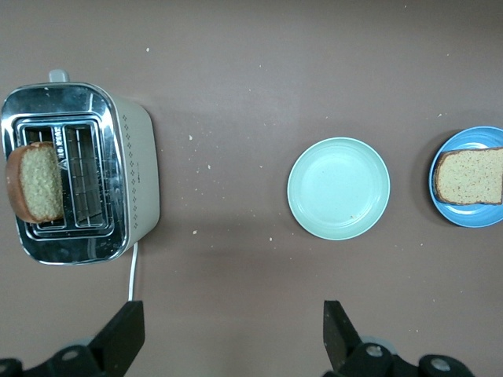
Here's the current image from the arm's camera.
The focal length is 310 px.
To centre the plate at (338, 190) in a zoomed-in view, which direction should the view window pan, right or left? right
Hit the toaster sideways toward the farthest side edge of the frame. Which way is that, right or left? right
